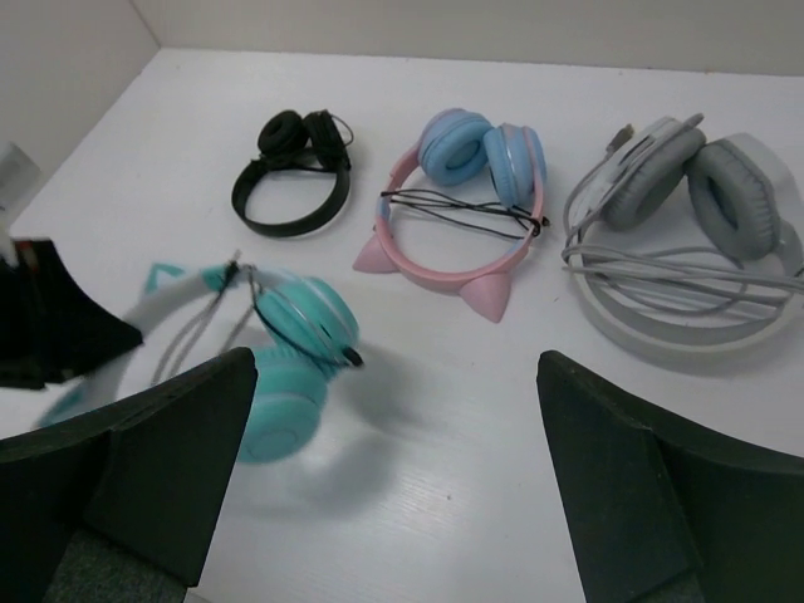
will need to grip the cat ear at pixel [486, 294], how wide is it -> 0.040 metres
